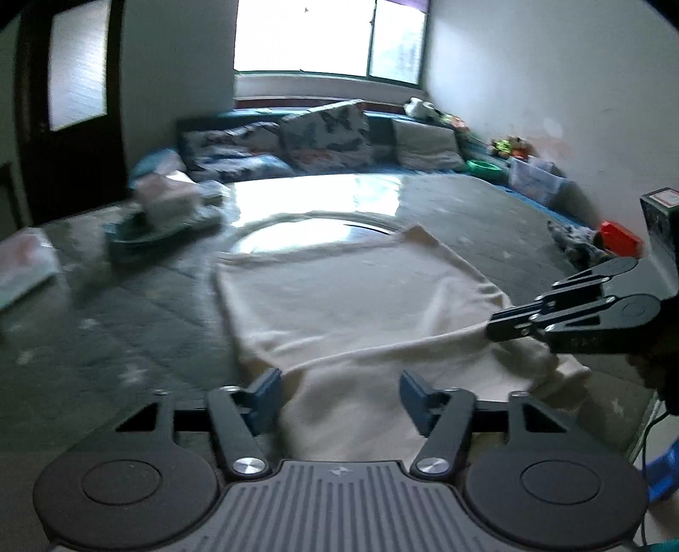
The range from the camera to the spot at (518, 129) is 2.035 m.
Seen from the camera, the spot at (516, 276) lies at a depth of 0.376 m.
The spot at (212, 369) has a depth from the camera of 0.222 m.
